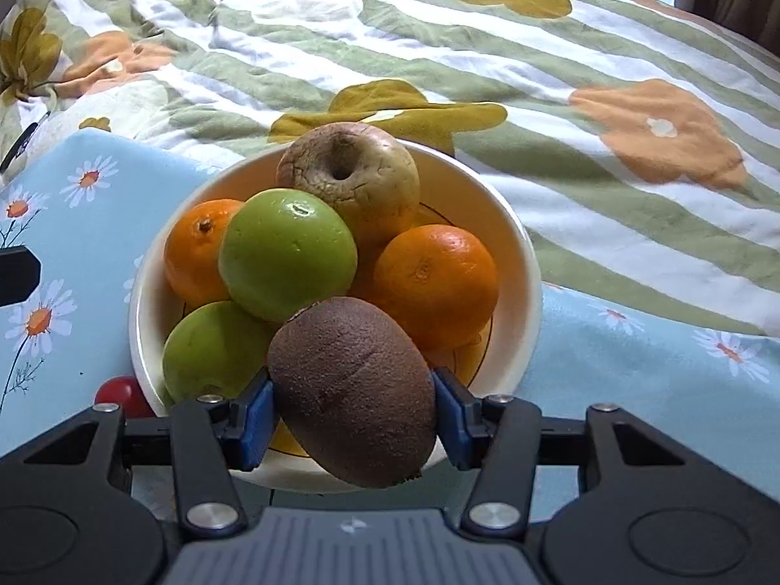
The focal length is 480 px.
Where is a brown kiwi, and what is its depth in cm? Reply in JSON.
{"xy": [354, 391], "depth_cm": 11.9}
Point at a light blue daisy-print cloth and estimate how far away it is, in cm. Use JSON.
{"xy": [8, 371], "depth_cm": 24.6}
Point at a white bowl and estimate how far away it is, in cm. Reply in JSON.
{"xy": [455, 196], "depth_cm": 26.0}
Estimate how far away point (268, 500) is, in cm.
19.5
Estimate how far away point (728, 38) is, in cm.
74.1
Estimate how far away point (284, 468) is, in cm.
17.3
